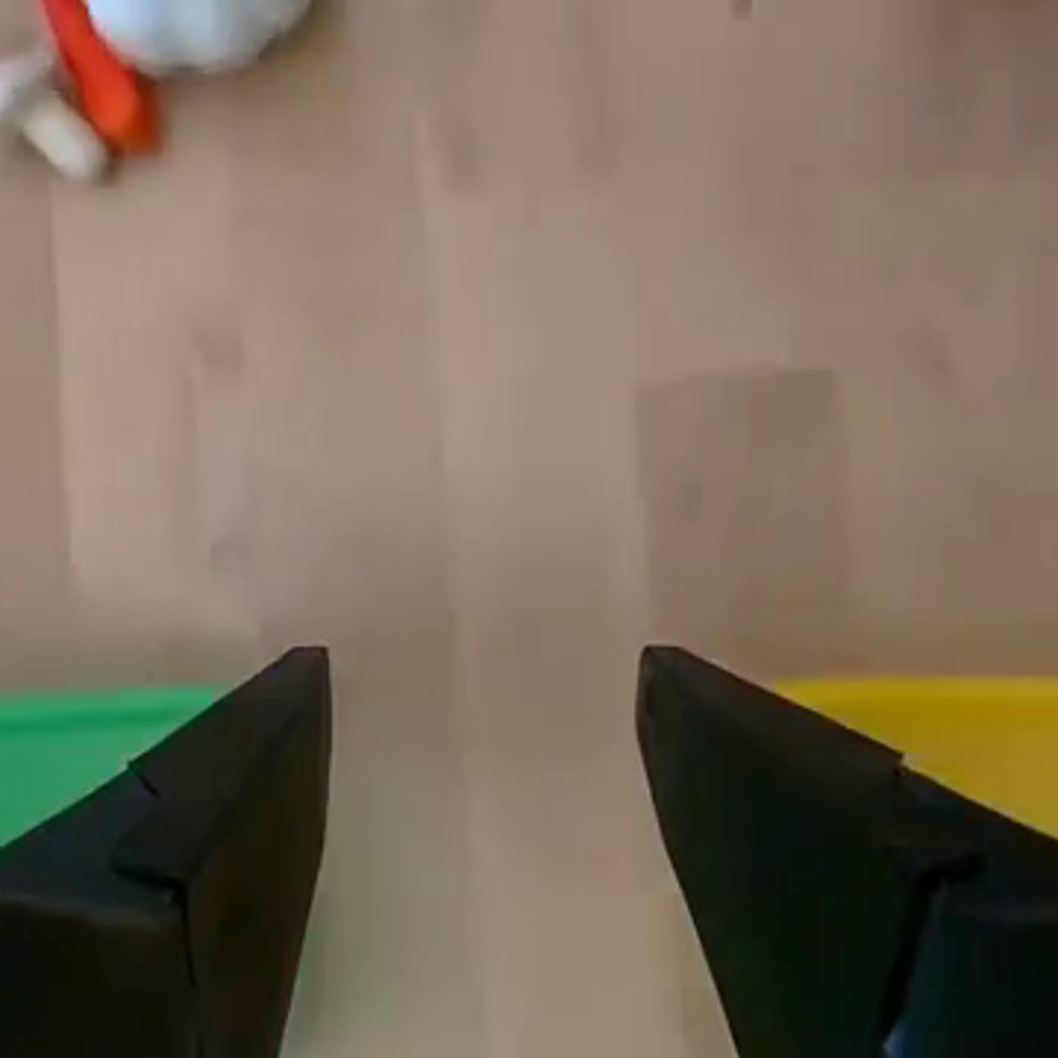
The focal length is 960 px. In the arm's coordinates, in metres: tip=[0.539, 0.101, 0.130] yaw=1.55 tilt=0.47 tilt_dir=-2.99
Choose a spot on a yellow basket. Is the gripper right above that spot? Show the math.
Yellow basket: pixel (1018, 739)
Going straight down, the gripper lands at: (496, 675)
Offset right in the picture: about 0.120 m
Offset up in the picture: about -0.016 m
Picture right, in the arm's axes = (cos(yaw), sin(yaw)) = (cos(1.55), sin(1.55)) = (0.021, 1.000)
Picture up, in the arm's axes = (-sin(yaw), cos(yaw)) = (-1.000, 0.021)
Move = offset right * picture right + offset up * picture up = 0.120 * (0.021, 1.000) + (-0.016) * (-1.000, 0.021) = (0.019, 0.120) m
Target = tip + move = (0.539, 0.101) + (0.019, 0.120) = (0.558, 0.221) m
Length of the move = sqrt(0.019^2 + 0.120^2) = 0.121 m
Lined up (within 0.02 m)? 0.121 >= 0.02, so no
